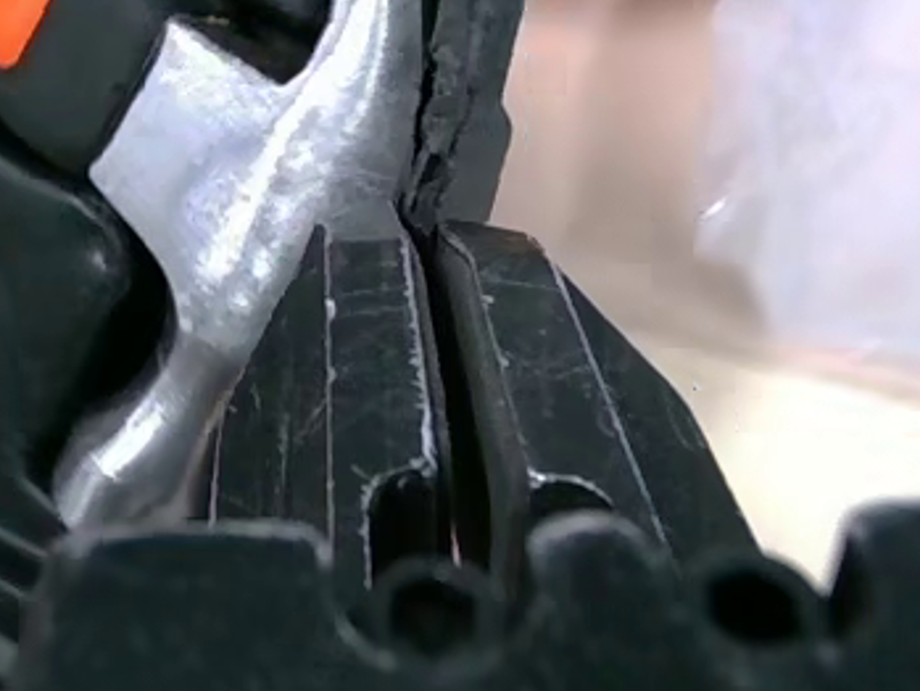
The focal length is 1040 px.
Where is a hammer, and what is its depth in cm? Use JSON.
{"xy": [225, 156], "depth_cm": 12.3}
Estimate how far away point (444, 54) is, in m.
0.116
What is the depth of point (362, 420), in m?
0.071
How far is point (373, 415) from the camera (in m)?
0.071
